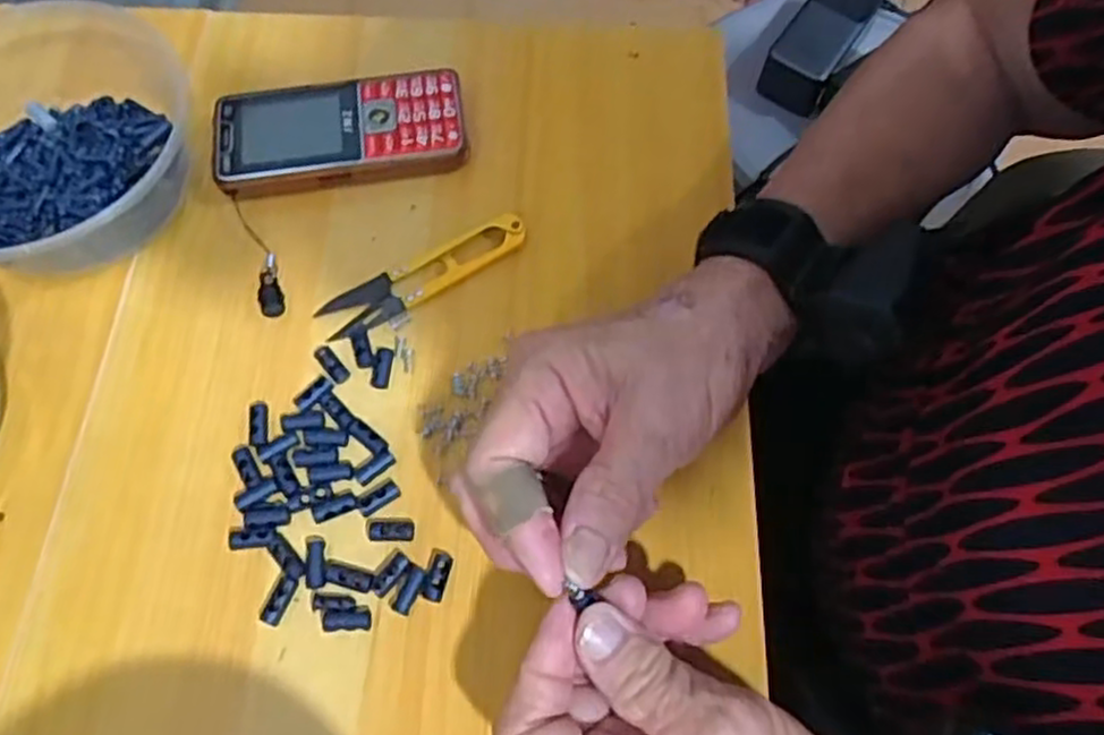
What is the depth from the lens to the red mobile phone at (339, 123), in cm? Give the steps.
Opposite edges: (213, 148), (464, 116)
Actual size across the line of sight: about 13.2 cm
Apparent size = sqrt((464 - 213)^2 + (148 - 116)^2) = 253 px
Focal length: about 800 px
Depth = focal length * actual size / apparent size = 800 * 13.2 / 253 = 41.7 cm
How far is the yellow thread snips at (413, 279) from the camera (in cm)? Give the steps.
Opposite edges: (314, 317), (521, 218)
Actual size across the line of sight: about 11.1 cm
Apparent size = sqrt((521 - 314)^2 + (317 - 218)^2) = 229 px
Depth = focal length * actual size / apparent size = 800 * 11.1 / 229 = 38.8 cm
